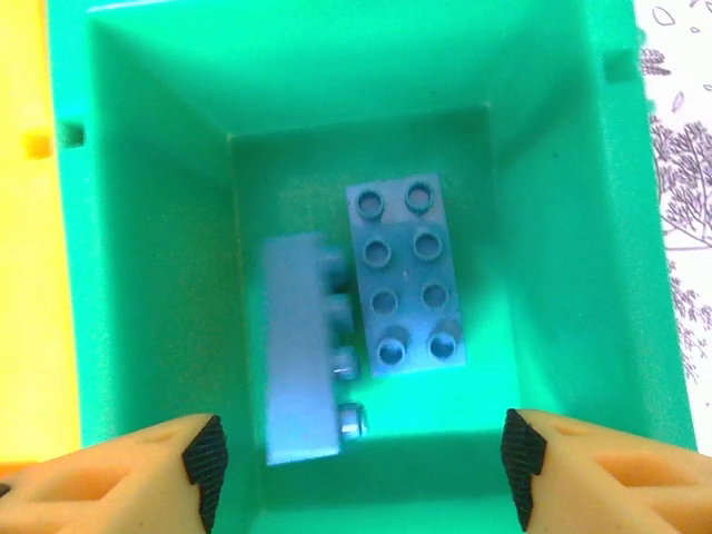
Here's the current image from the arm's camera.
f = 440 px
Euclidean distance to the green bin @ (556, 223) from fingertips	3 inches
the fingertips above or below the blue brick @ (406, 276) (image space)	below
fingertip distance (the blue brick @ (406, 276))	2 inches
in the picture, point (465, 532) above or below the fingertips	below
